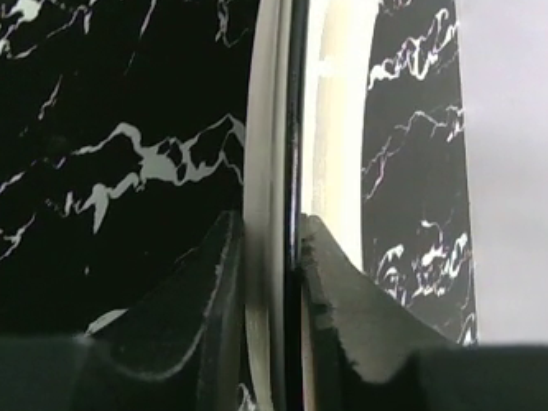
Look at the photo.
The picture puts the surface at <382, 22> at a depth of 33.8 cm.
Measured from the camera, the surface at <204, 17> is 21.8 cm away.
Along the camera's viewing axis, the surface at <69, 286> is 18.1 cm out.
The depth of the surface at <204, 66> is 22.0 cm.
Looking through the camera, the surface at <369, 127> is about 33.3 cm away.
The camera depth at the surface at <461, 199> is 47.2 cm.
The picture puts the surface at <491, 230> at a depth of 48.6 cm.
